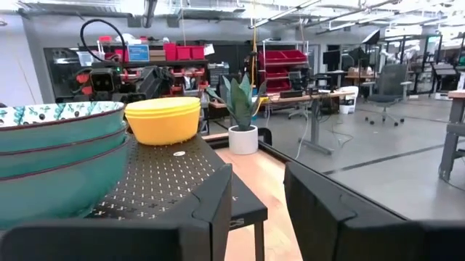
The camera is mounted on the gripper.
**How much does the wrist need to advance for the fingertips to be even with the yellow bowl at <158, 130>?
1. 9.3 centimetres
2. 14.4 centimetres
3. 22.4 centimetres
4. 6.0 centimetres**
3. 22.4 centimetres

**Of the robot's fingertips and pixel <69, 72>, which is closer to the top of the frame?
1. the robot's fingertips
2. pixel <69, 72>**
2. pixel <69, 72>

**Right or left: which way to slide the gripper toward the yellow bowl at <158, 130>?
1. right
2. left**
2. left

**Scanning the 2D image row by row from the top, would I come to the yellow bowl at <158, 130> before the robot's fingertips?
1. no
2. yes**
2. yes

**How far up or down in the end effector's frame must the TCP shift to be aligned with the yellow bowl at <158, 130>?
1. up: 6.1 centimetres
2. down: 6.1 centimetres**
2. down: 6.1 centimetres

